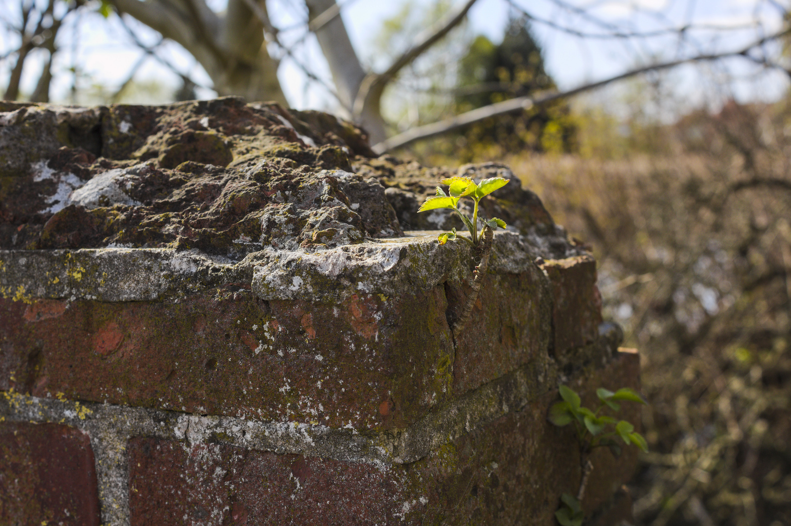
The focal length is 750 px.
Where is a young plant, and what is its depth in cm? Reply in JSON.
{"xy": [472, 225], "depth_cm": 56.7}
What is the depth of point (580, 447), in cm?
72.1
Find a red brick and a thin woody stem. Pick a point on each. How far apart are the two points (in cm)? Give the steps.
Red brick: at (253, 488), depth ~ 54.6 cm
Thin woody stem: at (476, 281), depth ~ 54.8 cm
Gap across the image ~ 22.0 cm
Depth gap = 54.8 - 54.6 = 0.2 cm
Distance = sqrt(gap across the image**2 + depth gap**2) = sqrt(22.0**2 + 0.2**2) = 22.0 cm
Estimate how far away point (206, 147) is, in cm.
68.1
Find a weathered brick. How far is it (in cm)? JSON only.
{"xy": [501, 327], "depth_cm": 60.5}
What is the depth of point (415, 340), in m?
0.517
